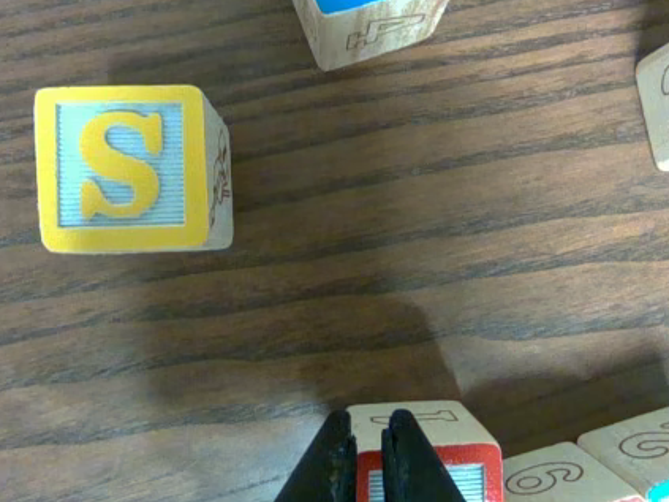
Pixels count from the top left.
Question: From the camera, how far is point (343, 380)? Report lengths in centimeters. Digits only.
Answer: 12.5

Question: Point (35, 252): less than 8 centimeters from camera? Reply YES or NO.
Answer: NO.

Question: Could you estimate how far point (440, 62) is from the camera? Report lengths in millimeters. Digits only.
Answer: 127

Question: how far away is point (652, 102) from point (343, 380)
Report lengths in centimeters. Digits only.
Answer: 10.4

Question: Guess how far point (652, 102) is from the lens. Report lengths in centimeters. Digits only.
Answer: 12.4

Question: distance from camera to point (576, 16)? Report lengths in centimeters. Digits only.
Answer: 12.9

